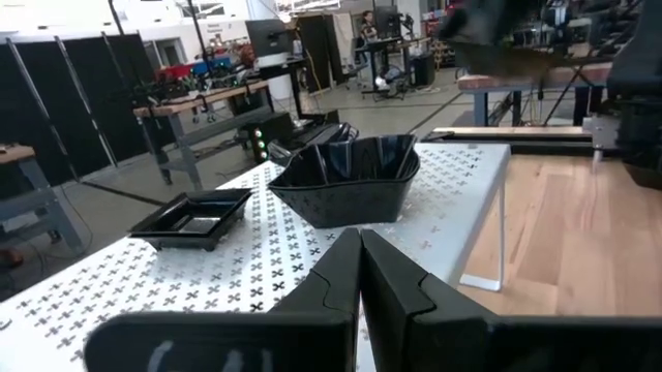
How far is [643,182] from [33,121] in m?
4.705

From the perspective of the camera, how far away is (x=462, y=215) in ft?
0.686

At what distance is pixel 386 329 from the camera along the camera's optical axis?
0.242ft

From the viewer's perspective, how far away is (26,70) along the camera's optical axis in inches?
133.41

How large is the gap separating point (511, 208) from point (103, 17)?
15.838ft

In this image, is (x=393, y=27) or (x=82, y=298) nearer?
(x=82, y=298)

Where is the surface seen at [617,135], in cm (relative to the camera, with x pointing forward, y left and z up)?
(61.8, -53.0, 9.9)

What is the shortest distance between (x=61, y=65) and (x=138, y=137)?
1.023m

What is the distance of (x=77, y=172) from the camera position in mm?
3764

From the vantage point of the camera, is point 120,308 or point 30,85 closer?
point 120,308

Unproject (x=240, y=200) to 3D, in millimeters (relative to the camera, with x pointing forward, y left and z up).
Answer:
(242, 67, -9)

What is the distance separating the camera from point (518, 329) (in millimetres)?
35

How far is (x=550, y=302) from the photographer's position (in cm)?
32.1

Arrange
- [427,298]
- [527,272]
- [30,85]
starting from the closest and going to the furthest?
[427,298]
[527,272]
[30,85]

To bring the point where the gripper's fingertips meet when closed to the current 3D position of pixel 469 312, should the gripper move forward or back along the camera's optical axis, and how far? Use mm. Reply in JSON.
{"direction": "back", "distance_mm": 52}

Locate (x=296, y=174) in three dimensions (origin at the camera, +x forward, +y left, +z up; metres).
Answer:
(0.247, 0.027, 0.011)

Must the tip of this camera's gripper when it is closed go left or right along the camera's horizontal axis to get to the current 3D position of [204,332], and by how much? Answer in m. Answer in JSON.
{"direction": "left", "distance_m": 0.023}

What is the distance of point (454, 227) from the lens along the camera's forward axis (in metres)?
0.199

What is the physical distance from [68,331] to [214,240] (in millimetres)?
86

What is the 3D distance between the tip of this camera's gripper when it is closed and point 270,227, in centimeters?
13.9

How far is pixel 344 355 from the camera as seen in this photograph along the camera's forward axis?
3.6 cm

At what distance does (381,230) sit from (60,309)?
0.191 metres

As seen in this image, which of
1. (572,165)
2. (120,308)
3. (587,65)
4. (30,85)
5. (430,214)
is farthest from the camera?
(30,85)

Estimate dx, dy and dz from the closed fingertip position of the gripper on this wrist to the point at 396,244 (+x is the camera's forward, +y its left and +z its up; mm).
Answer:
(84, -27, -13)

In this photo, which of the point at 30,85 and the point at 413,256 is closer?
the point at 413,256

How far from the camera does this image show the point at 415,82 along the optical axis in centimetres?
520.7

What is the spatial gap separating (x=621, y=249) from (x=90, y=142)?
466.9cm
